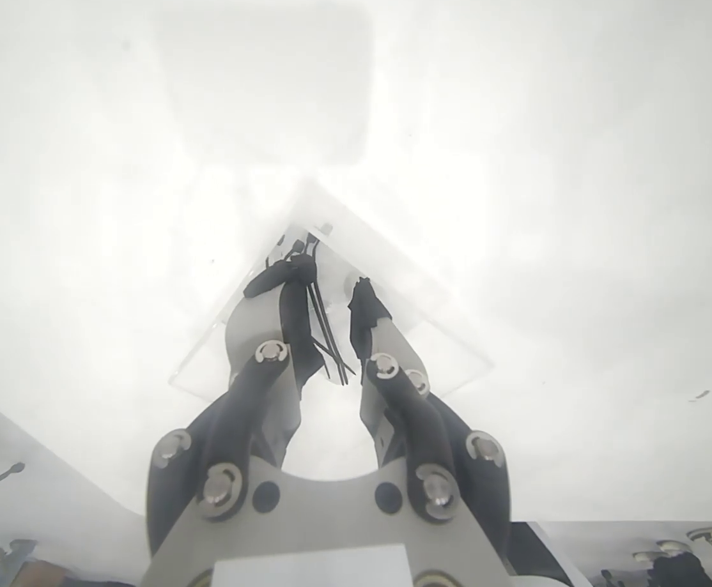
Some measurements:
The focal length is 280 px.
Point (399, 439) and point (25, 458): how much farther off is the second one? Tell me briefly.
145.0 cm behind.
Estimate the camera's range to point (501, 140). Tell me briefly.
Approximately 11.2 cm.
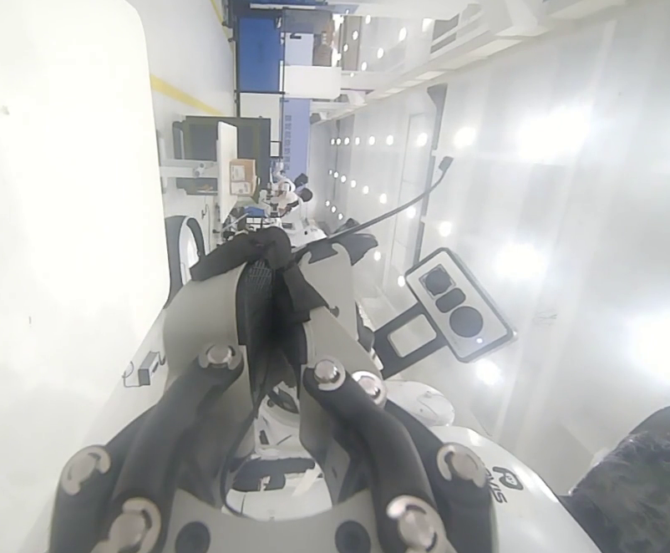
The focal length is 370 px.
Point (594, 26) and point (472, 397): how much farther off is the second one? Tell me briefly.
112.9 cm behind.
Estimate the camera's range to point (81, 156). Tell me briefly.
Approximately 45.2 cm.
